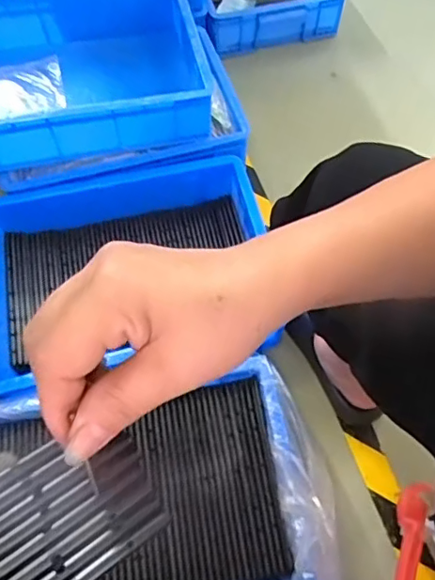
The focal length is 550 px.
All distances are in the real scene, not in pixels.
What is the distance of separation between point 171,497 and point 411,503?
306 millimetres

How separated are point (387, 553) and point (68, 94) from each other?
88.5cm

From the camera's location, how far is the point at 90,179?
0.892 m

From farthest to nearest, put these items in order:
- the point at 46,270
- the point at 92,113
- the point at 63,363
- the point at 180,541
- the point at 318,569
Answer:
the point at 46,270, the point at 92,113, the point at 180,541, the point at 318,569, the point at 63,363

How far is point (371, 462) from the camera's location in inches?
30.34

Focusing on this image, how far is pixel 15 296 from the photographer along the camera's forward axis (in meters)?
0.878

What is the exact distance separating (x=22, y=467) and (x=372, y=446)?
24.50 inches

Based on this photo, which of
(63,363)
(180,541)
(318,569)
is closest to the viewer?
(63,363)

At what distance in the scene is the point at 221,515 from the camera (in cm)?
69.0

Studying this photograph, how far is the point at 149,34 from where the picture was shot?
1.058 meters

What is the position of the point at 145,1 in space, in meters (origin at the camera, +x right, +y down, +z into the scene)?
(-0.134, -0.544, 1.004)

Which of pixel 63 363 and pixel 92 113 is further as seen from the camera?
pixel 92 113

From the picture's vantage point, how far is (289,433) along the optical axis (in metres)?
0.691

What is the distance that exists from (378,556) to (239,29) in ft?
3.354

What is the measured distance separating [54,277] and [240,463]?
0.425 meters

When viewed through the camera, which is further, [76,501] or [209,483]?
[209,483]

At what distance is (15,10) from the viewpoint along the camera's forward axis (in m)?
0.973

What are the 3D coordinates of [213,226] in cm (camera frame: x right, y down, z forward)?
(-0.3, -11.5, 96.0)

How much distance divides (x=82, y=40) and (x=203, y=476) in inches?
32.97

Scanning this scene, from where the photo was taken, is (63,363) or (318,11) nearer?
(63,363)

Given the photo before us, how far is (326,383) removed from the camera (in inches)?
30.05

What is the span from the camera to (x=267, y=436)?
0.699 m

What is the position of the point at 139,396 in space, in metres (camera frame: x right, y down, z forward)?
(-0.032, 0.044, 0.243)
